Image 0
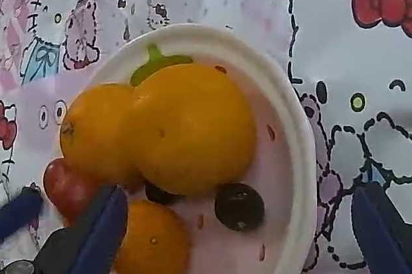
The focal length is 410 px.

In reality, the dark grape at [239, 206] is 2.3cm wide.
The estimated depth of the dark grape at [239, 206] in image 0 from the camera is 17.8cm.
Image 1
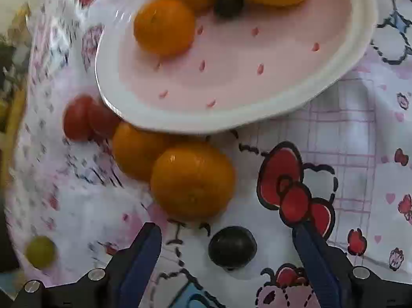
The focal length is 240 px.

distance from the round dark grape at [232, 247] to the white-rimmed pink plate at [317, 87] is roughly 8.8cm
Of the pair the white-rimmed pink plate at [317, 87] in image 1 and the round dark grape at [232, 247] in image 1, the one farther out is the round dark grape.
